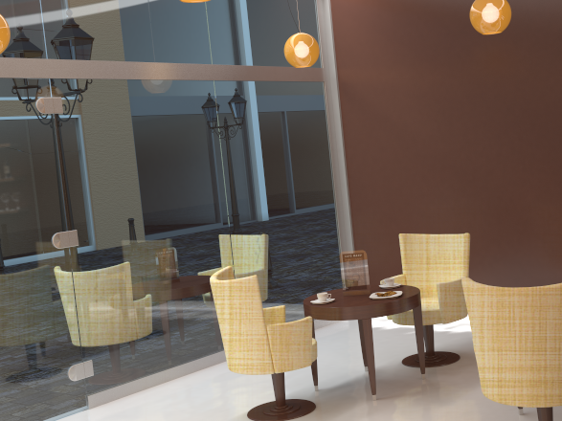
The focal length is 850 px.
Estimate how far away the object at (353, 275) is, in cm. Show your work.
Edges: (352, 251), (357, 295)
Physical size ≈ 33.0 cm
Size in the image = √((357 − 352)² + (295 − 251)²) = 44 px
Distance from the camera = focal length × physical size / size in the image = 850 × 33.0 / 44 = 637.5 cm
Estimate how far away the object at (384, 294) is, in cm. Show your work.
Edges: (369, 295), (402, 293)
Physical size ≈ 23.7 cm
Size in the image = √((402 − 369)² + (295 − 293)²) = 33 px
Distance from the camera = focal length × physical size / size in the image = 850 × 23.7 / 33 = 610.5 cm
